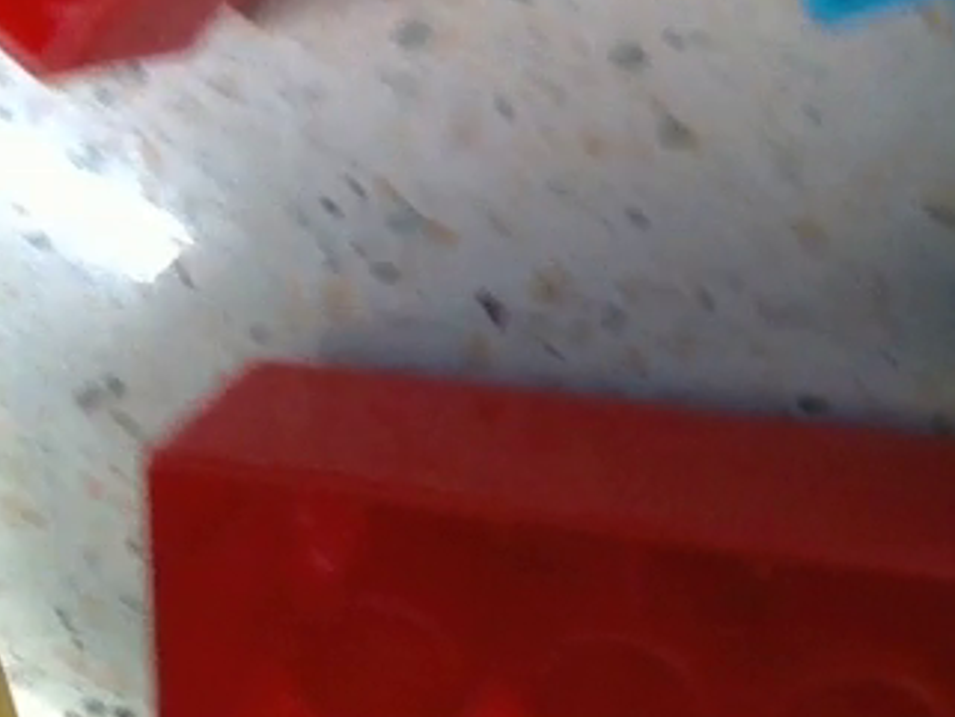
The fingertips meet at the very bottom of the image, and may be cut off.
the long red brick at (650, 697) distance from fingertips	1.7 centimetres.
